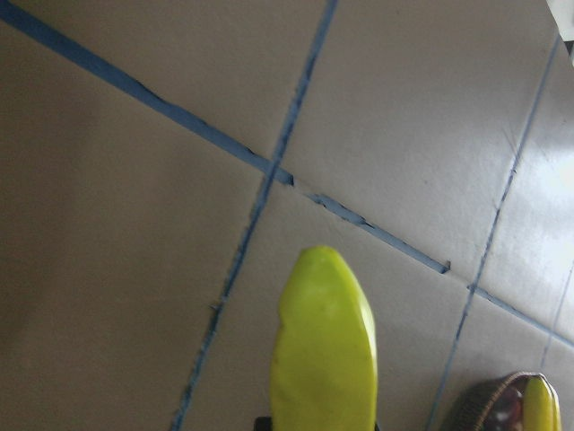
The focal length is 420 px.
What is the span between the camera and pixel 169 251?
282mm

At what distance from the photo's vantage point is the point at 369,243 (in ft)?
1.37

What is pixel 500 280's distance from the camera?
0.64 metres

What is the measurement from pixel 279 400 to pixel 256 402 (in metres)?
0.21

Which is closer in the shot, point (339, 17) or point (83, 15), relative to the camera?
point (83, 15)

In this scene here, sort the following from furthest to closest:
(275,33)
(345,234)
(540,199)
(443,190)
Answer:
(540,199) → (443,190) → (345,234) → (275,33)

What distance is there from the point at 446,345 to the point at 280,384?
461 millimetres

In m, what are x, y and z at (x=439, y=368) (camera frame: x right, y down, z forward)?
(0.205, 0.203, 0.562)

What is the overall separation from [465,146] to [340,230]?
22.2cm

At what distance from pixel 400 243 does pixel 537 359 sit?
583mm

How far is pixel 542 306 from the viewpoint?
0.78 meters

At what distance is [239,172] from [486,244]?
42.8 centimetres

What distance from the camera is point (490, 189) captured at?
561 millimetres

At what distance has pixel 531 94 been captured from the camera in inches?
23.31

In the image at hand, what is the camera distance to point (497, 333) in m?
0.67

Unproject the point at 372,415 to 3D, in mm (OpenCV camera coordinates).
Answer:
(34, 80, 168)

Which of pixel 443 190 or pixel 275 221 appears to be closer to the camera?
pixel 275 221

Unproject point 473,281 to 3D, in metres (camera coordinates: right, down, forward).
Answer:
(0.258, 0.088, 0.579)

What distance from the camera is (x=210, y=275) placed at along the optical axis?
30.5cm

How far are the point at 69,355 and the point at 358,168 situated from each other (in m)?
0.27

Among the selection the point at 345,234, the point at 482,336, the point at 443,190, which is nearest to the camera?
the point at 345,234

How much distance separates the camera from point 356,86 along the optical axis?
0.37 meters

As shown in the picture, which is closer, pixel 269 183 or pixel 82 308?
pixel 82 308
